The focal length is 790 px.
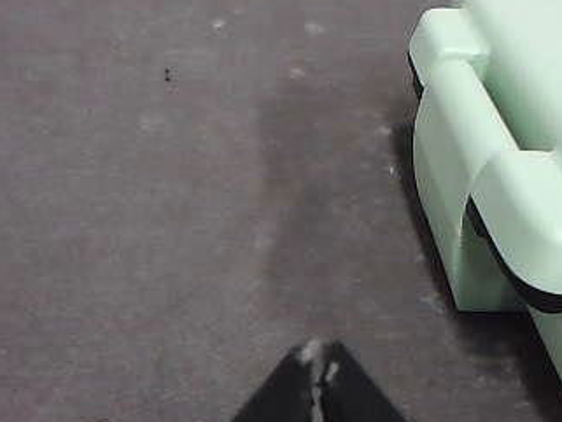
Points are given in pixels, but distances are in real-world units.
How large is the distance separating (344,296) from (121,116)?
16.6 centimetres

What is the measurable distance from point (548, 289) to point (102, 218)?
0.190 metres

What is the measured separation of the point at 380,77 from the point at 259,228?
16.9 cm

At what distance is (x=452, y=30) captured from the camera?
1.094 ft

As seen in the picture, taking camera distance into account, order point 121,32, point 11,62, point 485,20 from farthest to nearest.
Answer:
point 121,32 > point 11,62 > point 485,20

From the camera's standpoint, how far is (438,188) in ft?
0.986

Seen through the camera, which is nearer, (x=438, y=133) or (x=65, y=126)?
(x=438, y=133)

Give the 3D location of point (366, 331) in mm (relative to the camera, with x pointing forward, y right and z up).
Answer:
(293, 32, -45)

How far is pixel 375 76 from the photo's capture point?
46.8 centimetres

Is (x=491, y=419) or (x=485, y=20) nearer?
(x=491, y=419)

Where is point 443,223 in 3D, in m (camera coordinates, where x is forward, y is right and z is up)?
(0.300, 0.062, -0.005)

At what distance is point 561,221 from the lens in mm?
222

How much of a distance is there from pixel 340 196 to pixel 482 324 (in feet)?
0.308

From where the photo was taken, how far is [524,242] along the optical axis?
22.7 centimetres

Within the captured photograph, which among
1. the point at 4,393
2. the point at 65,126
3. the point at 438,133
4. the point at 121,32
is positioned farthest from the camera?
the point at 121,32

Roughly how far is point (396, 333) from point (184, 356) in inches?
3.05

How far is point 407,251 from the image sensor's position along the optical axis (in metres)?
0.333

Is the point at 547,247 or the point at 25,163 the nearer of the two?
the point at 547,247

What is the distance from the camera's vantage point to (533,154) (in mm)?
251

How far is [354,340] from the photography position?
28.9 centimetres

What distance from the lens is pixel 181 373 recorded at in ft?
0.890

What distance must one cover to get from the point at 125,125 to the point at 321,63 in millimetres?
135

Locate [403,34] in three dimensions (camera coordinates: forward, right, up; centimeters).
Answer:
(52.5, 8.2, 11.9)
